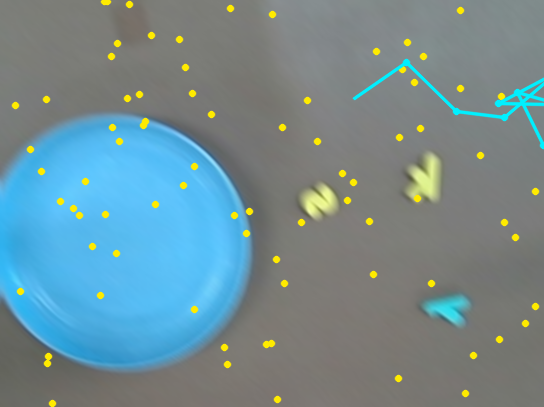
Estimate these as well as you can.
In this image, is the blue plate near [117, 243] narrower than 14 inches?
yes
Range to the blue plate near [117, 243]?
20 inches
